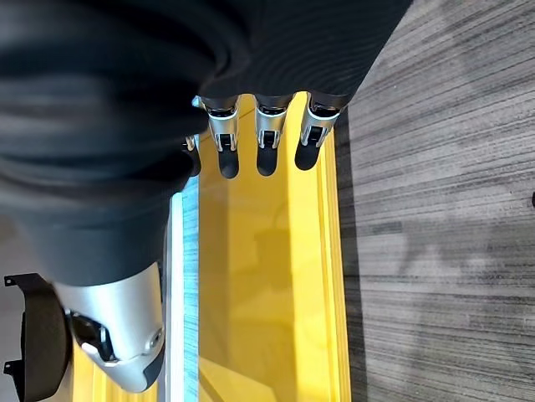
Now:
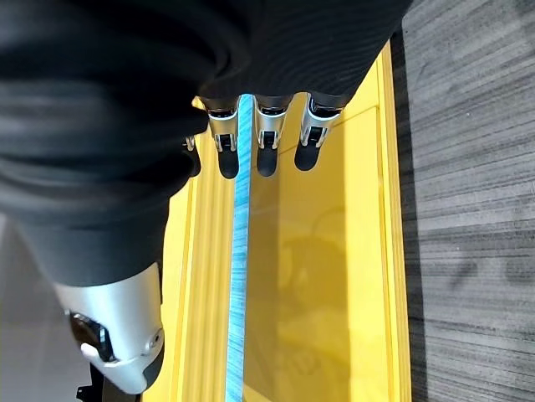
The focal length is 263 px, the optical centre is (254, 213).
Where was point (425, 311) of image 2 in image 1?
[360, 269]
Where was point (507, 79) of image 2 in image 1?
[427, 54]
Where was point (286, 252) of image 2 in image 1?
[235, 223]
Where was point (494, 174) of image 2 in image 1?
[415, 141]
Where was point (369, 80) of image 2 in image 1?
hidden
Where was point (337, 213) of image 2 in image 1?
[281, 181]
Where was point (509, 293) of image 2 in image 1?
[427, 244]
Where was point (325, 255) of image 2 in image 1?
[271, 221]
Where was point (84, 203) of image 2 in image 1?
on the gripper
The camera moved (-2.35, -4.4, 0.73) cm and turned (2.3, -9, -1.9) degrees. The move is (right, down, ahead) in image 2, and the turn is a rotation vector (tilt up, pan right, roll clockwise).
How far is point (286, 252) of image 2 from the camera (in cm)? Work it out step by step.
Match in image 1: (235, 223)
Lens distortion: small
Corrected for the turn = (235, 223) rotated by (-2.3, 9, 1.9) degrees = (276, 234)
Parallax in y = 234 - 252 = -18 px
Pixels from centre = 234 - 213 = 21 px
Depth = (focal length · move down - pixels from centre · move ahead) / parallax = (263 · (-4.4) - 21 · 0.73) / (-18) = (-1157.2 - 15.33) / (-18) = -1172.53 / (-18) = 65.1 cm
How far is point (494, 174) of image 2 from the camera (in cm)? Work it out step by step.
Match in image 1: (415, 141)
Lens distortion: small
Corrected for the turn = (415, 141) rotated by (-2.3, 9, 1.9) degrees = (479, 151)
Parallax in y = 151 - 174 = -23 px
Pixels from centre = 151 - 213 = -62 px
Depth = (focal length · move down - pixels from centre · move ahead) / parallax = (263 · (-4.4) - (-62) · 0.73) / (-23) = (-1157.2 - (-45.26)) / (-23) = -1111.94 / (-23) = 48.3 cm
